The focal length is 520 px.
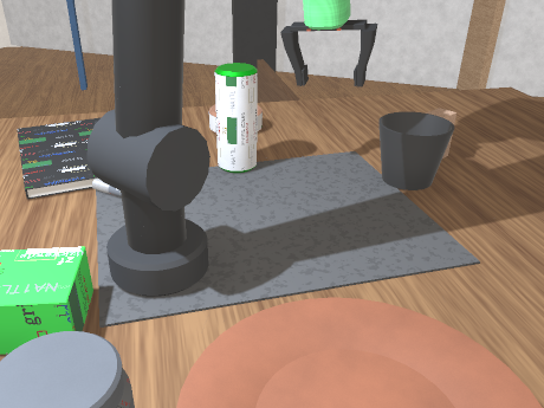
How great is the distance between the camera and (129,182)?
1.365 ft

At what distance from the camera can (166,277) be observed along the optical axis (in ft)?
1.484

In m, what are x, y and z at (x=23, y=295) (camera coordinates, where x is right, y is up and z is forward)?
(-0.190, -0.069, 0.387)

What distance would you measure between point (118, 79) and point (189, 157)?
0.269 ft

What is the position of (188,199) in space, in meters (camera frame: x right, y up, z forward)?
(-0.072, 0.004, 0.445)

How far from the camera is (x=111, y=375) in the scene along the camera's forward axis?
9.69 inches

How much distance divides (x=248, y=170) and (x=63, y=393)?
489 mm

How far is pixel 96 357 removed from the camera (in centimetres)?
25.6

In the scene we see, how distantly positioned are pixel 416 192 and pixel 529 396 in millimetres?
334

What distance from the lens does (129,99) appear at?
402 millimetres

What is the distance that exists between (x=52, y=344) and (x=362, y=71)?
471 millimetres

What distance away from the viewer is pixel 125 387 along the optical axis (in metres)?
0.262

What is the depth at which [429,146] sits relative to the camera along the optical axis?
2.042 feet

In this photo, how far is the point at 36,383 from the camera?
0.787 ft

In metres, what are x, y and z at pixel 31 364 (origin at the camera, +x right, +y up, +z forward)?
(-0.119, -0.079, 0.250)

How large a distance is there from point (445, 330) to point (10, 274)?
1.153 ft

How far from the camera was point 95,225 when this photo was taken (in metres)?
0.575
